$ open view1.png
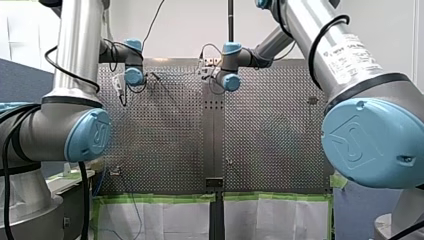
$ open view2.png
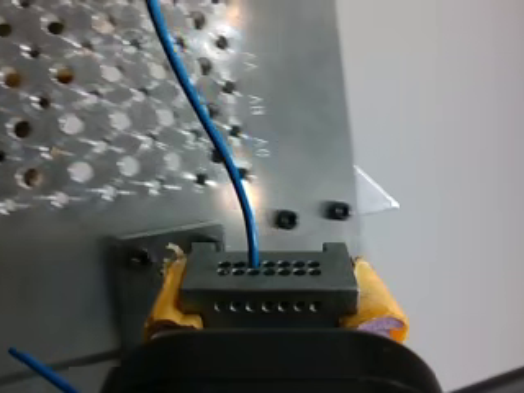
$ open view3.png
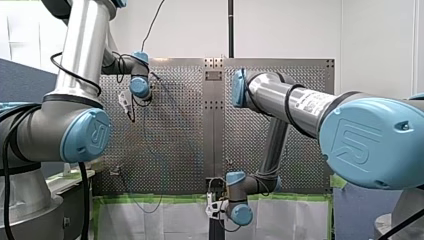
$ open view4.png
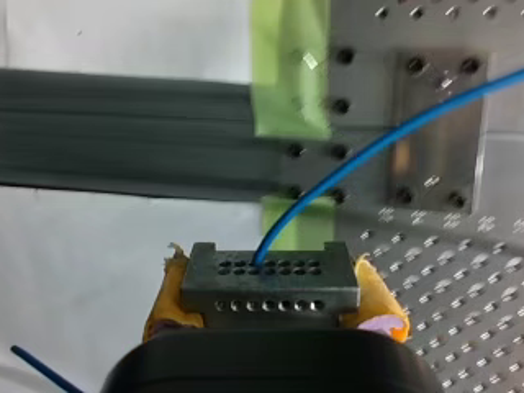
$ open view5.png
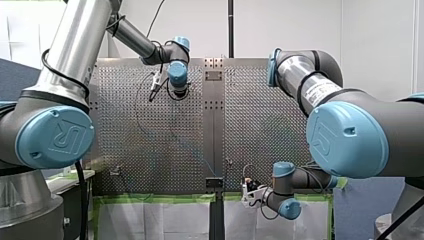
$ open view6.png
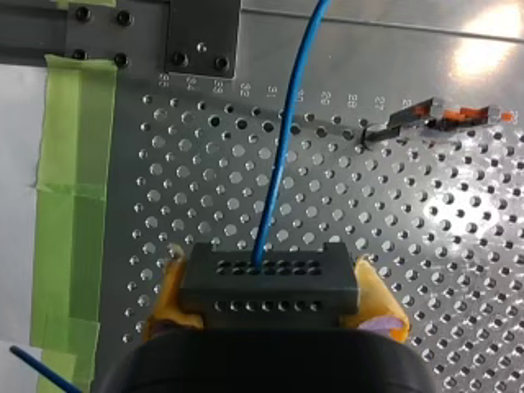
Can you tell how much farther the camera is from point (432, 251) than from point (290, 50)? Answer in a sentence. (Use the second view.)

Depth difference is 6.0 centimetres.

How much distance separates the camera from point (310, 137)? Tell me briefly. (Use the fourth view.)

Estimated at 32.4 centimetres.

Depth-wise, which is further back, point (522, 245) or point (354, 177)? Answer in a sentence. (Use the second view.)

That's point (522, 245).

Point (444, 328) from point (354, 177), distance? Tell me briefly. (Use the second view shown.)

Straight line: 12.9 centimetres.

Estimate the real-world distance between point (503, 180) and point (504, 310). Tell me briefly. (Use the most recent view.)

Roughly 9.9 centimetres in a straight line.

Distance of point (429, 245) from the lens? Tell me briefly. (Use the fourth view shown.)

Around 32.0 centimetres.

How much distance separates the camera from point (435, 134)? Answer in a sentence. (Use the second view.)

That's 28.9 centimetres.

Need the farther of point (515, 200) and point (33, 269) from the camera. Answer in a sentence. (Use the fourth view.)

It would be point (33, 269).

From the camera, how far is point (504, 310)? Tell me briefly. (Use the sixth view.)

Depth: 37.8 centimetres.

